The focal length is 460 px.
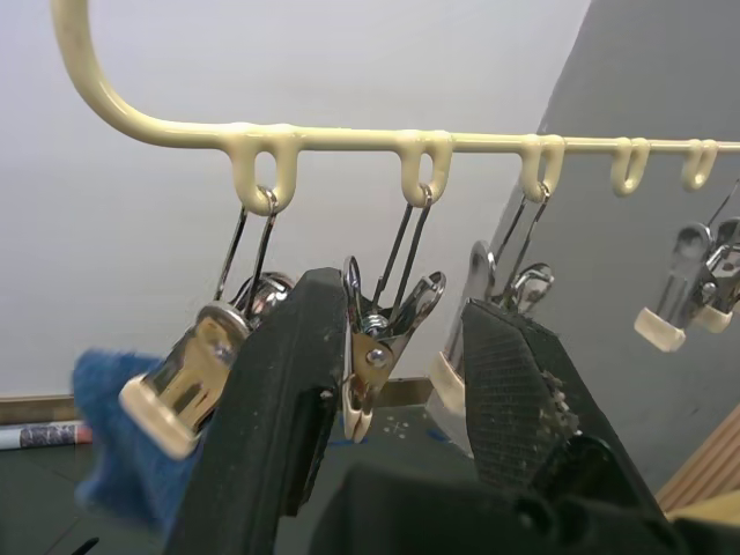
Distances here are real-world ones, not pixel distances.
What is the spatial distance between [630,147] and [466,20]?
0.654 meters

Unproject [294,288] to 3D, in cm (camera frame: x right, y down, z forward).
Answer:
(-1.5, 0.2, 9.0)

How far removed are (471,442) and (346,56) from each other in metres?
0.695

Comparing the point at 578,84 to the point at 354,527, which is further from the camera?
the point at 578,84

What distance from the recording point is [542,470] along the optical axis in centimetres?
6.3

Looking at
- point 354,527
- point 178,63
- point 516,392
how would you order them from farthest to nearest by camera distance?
point 178,63
point 516,392
point 354,527

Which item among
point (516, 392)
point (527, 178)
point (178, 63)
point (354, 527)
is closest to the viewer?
point (354, 527)

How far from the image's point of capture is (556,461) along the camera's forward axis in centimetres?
6.3

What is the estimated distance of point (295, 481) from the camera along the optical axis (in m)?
0.062

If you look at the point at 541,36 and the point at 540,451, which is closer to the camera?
the point at 540,451

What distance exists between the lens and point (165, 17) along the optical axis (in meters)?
0.576

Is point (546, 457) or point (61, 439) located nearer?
point (546, 457)

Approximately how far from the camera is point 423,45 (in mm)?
714

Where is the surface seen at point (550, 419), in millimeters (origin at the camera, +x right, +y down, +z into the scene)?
(26, 21, 66)

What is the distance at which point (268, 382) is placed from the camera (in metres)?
0.065

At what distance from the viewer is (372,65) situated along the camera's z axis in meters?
0.697

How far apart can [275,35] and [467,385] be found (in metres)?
0.664

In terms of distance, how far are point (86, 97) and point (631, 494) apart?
3.89 inches

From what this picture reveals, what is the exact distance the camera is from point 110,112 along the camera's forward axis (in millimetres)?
76

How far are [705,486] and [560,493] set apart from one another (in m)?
0.626

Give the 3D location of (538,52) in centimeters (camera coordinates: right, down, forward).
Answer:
(29.0, -38.9, 78.9)

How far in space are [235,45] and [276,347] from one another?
26.00 inches

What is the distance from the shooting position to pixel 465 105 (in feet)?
2.573
